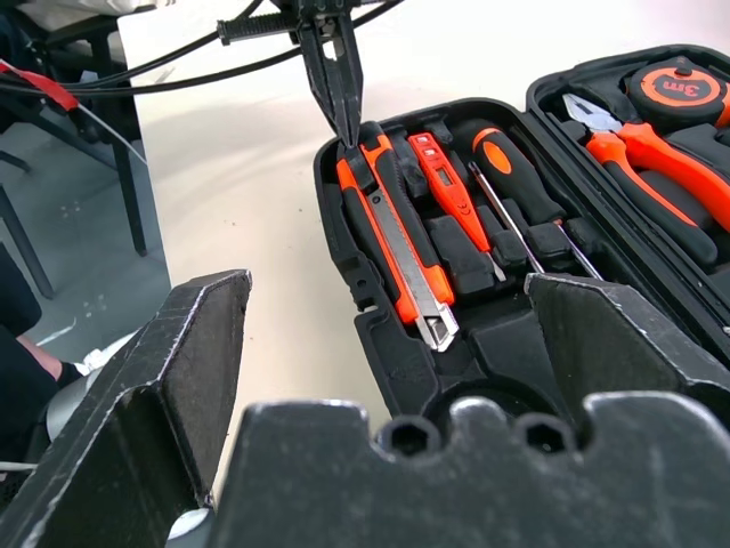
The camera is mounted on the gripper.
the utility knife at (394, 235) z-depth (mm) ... 238
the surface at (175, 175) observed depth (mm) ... 344
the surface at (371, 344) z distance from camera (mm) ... 207
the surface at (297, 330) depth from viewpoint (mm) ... 250
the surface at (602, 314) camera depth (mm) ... 74
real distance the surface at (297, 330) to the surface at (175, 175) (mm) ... 177
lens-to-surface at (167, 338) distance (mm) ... 66
